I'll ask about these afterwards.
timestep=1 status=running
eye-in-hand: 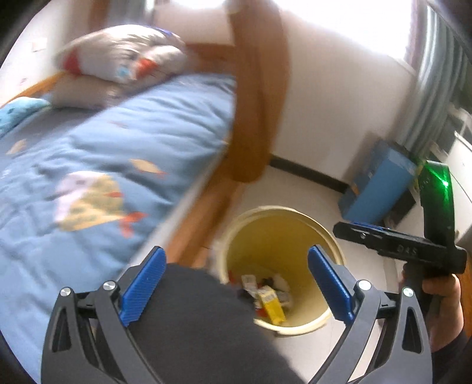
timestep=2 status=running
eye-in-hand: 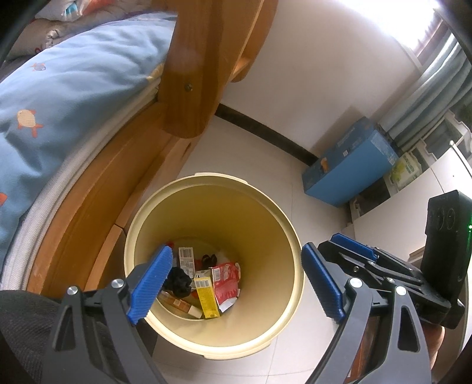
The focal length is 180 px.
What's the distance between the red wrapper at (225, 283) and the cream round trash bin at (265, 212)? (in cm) 20.7 cm
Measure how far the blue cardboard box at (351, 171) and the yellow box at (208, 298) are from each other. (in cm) 74.6 cm
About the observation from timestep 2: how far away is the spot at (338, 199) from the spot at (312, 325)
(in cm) 63.8 cm
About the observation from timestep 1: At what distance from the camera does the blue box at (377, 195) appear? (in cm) 71.6 cm
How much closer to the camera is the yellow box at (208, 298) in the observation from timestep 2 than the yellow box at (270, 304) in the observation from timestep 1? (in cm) 5.8 cm
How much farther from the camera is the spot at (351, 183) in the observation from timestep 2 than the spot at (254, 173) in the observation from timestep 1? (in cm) 32.1 cm
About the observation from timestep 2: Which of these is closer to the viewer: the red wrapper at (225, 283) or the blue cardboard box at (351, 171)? the red wrapper
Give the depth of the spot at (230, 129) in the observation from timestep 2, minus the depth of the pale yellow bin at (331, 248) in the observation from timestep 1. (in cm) 48.0 cm
